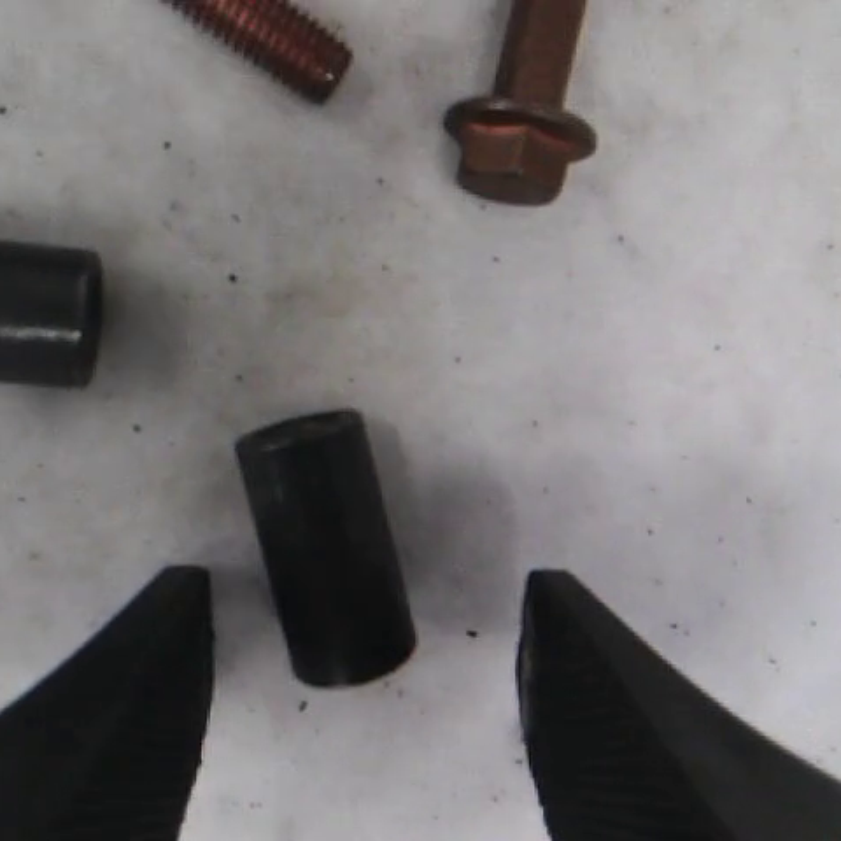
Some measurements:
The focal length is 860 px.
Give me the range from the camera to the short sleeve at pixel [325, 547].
0.112 meters
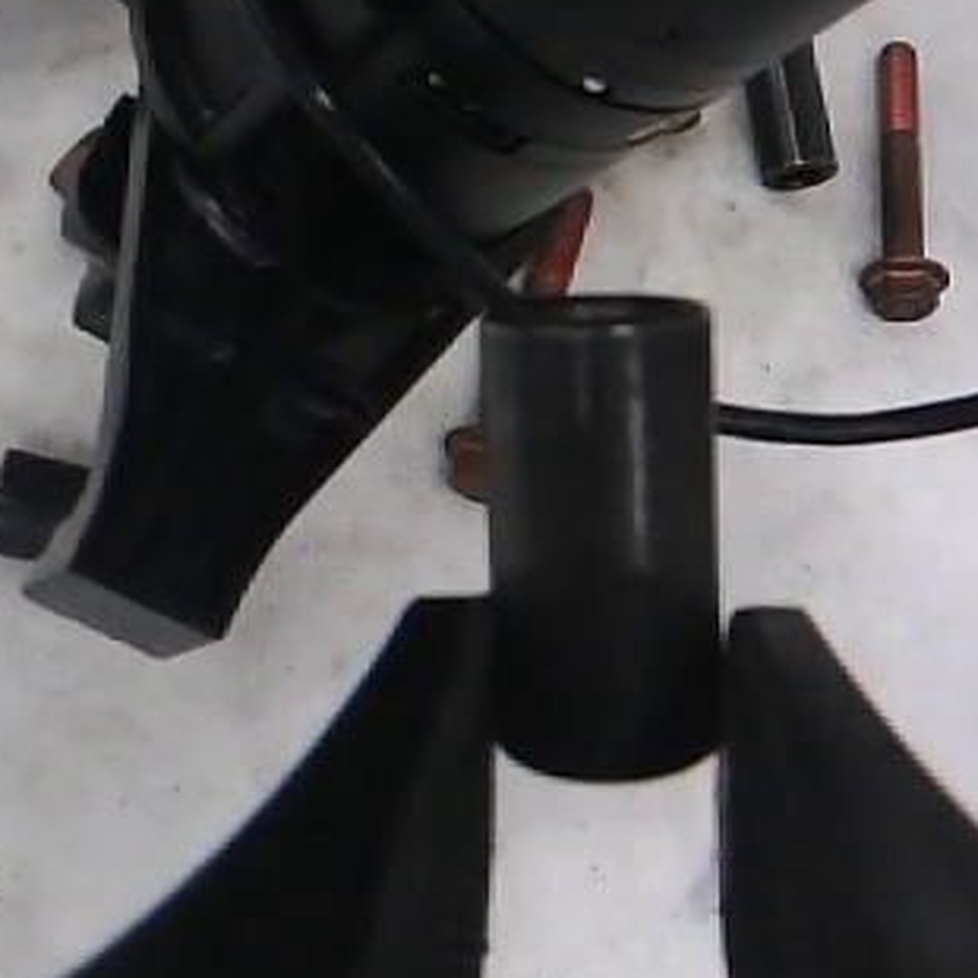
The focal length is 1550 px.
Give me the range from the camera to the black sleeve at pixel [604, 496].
0.114 meters
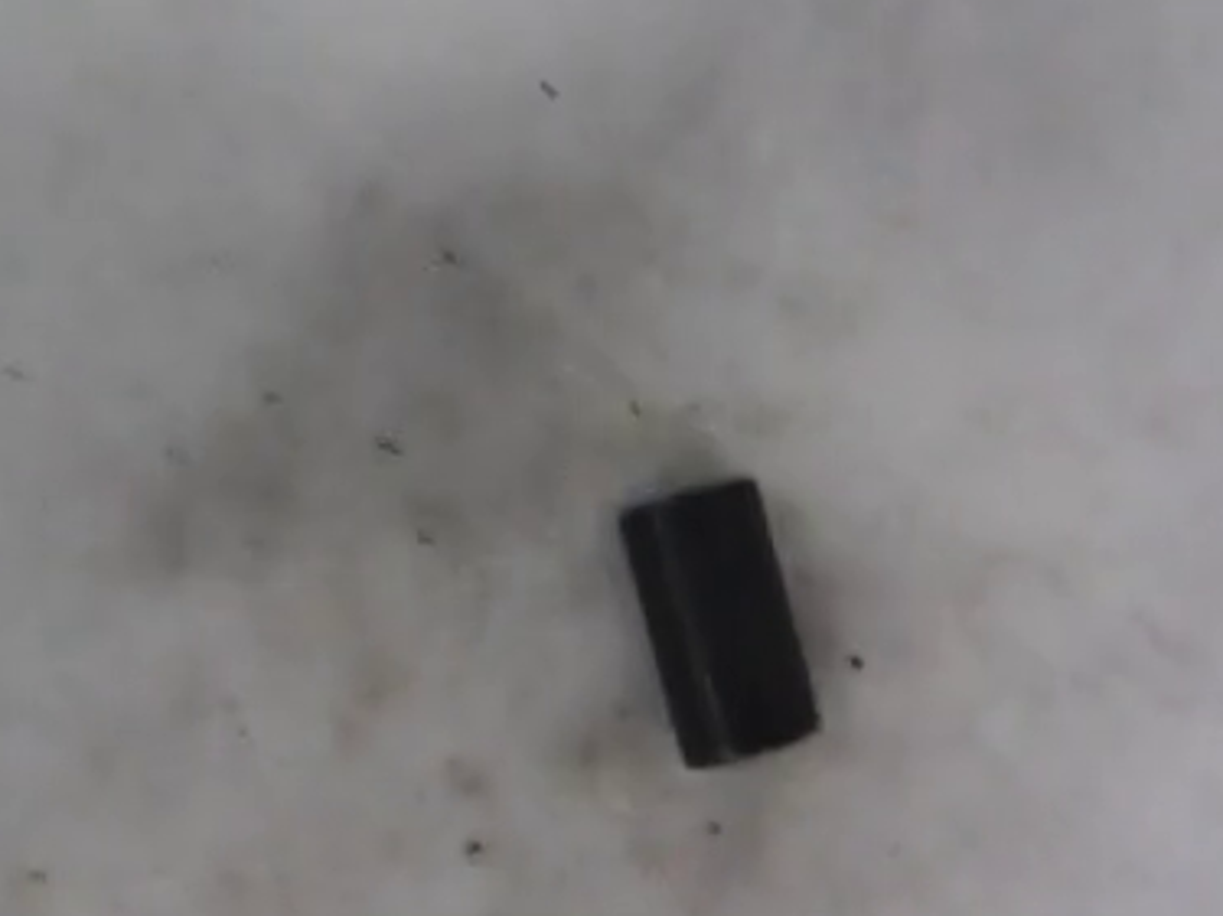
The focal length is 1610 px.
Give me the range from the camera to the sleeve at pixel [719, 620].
0.197 meters
